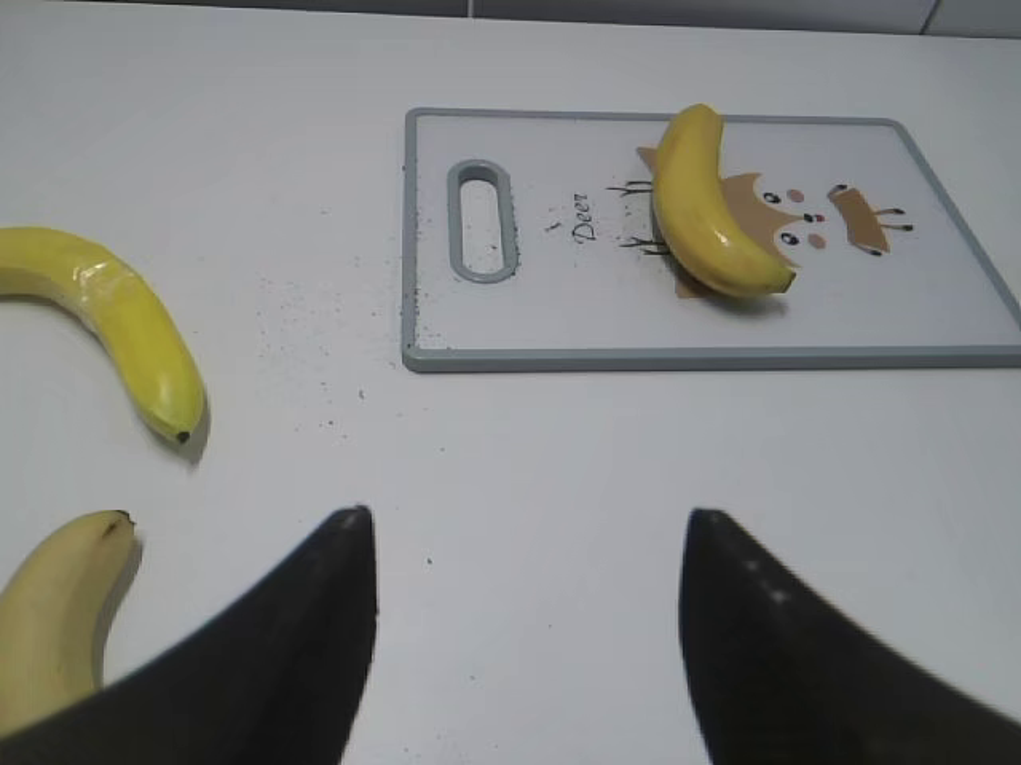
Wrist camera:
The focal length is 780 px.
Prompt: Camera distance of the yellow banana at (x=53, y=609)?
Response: 0.290 m

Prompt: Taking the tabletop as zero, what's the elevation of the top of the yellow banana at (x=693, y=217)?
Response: 0.044 m

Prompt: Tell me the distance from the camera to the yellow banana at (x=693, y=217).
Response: 0.434 m

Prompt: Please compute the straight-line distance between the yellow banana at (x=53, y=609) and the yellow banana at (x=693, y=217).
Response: 0.349 m

